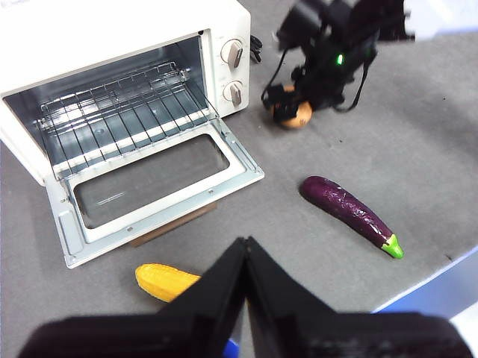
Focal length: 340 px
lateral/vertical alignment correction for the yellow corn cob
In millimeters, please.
Left by 101 millimeters, then down by 198 millimeters
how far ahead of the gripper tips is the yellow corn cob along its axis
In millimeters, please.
247 millimeters
